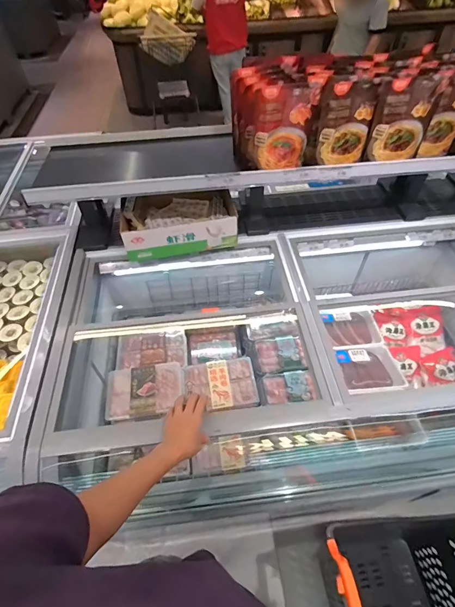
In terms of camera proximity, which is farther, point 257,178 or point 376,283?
point 376,283

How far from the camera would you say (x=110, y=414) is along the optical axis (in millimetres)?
1002

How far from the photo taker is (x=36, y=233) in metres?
1.234

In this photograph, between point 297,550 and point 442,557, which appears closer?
point 442,557

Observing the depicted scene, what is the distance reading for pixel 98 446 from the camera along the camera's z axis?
77.8 centimetres

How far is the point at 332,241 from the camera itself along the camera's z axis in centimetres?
120.6

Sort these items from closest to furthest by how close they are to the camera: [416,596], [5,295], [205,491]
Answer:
[205,491]
[416,596]
[5,295]

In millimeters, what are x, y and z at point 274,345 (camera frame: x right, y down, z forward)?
(173, 157, 1221)

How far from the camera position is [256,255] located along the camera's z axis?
3.893 feet

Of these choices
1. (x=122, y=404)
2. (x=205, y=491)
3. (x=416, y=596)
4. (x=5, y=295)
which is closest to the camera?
(x=205, y=491)

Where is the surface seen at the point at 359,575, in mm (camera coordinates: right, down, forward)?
(495, 1019, 1231)

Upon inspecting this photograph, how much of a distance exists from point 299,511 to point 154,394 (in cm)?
82.2

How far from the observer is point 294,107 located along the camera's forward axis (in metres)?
0.878

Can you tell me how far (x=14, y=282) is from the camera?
166.5cm

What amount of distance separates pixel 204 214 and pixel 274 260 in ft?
0.994

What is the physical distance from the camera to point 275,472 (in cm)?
94.6

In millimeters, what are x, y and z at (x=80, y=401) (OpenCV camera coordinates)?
(-399, 267, 893)

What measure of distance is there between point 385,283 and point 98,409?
47.41 inches

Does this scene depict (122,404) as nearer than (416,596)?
Yes

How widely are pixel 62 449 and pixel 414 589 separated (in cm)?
129.1

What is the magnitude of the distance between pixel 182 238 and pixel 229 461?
69.5cm

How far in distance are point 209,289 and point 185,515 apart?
746 mm

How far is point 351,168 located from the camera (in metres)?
0.990
